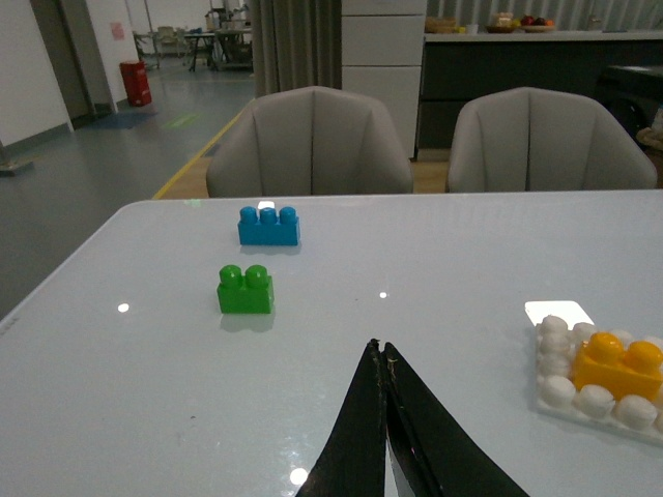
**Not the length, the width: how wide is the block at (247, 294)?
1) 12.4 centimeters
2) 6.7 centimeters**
2

